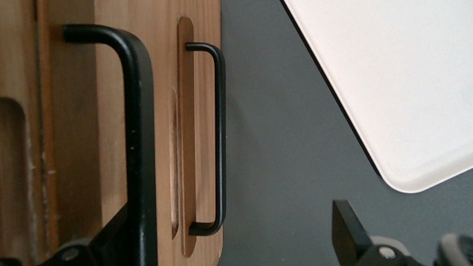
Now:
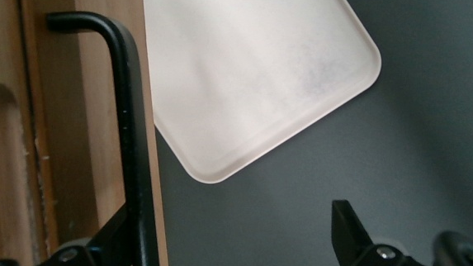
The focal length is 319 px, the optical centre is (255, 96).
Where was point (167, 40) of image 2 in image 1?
[375, 39]
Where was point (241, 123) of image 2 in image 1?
[445, 133]
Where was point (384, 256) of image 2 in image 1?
on the gripper
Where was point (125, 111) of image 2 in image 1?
moved
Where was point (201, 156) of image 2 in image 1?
[395, 163]
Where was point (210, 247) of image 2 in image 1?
hidden
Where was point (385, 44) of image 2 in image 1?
out of view
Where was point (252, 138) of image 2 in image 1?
[454, 149]
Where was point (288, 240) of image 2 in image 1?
out of view
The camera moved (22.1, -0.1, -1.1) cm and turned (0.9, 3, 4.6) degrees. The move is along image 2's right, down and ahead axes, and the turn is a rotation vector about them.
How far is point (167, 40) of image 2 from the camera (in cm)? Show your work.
Same point in image 1: (375, 39)
Lens distortion: small
With the camera's turn undone = (375, 39) rotated by (-0.9, -3, -4.6) degrees = (351, 37)
Parallax in x = 351 - 167 = 184 px
Pixels from centre = 351 - 255 = 96 px
Depth = (focal length × move right - pixels from centre × move ahead) / parallax = (319 × 22.1 - 96 × (-1.1)) / 184 = (7049.9 - (-105.6)) / 184 = 7155.5 / 184 = 38.9 cm
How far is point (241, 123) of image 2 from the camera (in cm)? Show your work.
Same point in image 1: (445, 133)
Lens distortion: small
With the camera's turn undone = (445, 133) rotated by (-0.9, -3, -4.6) degrees = (426, 123)
Parallax in x = 426 - 241 = 185 px
Pixels from centre = 426 - 255 = 171 px
Depth = (focal length × move right - pixels from centre × move ahead) / parallax = (319 × 22.1 - 171 × (-1.1)) / 185 = (7049.9 - (-188.1)) / 185 = 7238 / 185 = 39.1 cm
